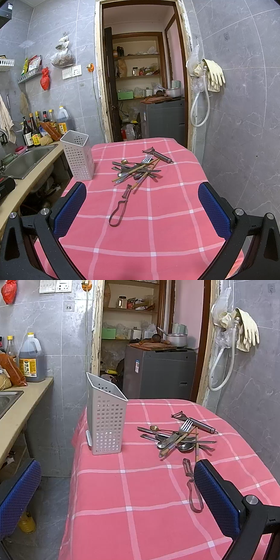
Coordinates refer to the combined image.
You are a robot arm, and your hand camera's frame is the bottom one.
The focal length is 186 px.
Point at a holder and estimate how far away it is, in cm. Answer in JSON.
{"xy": [106, 417], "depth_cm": 38.6}
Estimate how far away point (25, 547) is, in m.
0.700
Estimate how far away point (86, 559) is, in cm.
18.5
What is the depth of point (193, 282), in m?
1.335
